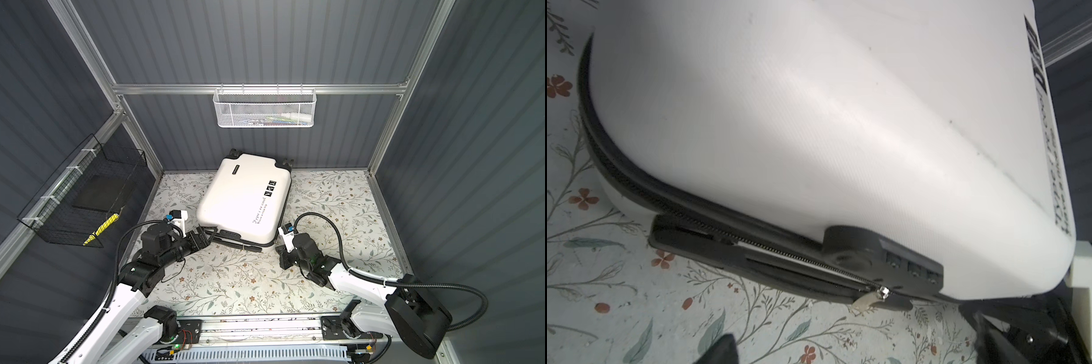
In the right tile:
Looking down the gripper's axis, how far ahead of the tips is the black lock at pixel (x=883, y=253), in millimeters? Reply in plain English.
Counting only the direction the gripper points, the black lock at pixel (x=883, y=253) is ahead of the jaw tips by 53 mm.
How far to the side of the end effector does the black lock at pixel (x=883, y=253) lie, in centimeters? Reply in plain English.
The side-to-side move that centers the gripper on the black lock at pixel (x=883, y=253) is 1.4 cm to the right.
